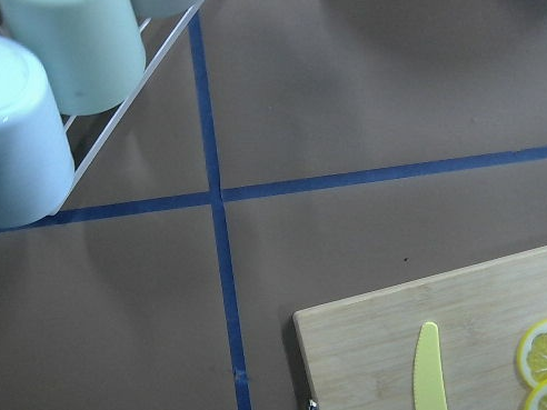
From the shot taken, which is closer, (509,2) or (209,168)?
(209,168)

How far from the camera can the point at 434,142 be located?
0.41 meters

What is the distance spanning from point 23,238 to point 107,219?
6.4cm

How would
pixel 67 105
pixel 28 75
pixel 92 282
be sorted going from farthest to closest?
pixel 92 282, pixel 67 105, pixel 28 75

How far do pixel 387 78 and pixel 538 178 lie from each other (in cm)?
14.2

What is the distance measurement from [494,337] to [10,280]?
0.36 metres

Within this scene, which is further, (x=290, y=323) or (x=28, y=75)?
(x=290, y=323)

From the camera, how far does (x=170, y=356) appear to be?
0.38 meters

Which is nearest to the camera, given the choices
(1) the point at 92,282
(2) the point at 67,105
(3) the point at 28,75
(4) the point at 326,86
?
(3) the point at 28,75

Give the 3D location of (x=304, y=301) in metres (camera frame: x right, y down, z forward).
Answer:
(0.023, 0.073, 0.394)

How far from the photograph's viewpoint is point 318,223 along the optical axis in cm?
40.0

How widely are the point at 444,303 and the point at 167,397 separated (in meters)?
0.22

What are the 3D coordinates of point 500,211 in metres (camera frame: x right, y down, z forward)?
(0.176, 0.005, 0.413)

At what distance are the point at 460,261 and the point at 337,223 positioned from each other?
9.9 cm

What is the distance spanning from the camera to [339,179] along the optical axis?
0.41 metres

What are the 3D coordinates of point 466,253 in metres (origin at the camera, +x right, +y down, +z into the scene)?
(0.148, 0.038, 0.408)

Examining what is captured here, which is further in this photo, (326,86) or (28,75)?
(326,86)

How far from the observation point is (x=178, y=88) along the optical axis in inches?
15.71

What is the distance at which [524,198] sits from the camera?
415 millimetres

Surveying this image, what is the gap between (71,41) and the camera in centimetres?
25.8

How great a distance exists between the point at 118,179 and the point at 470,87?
28.6 centimetres

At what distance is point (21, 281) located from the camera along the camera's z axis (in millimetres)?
375

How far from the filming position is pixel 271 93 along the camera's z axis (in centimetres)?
40.5
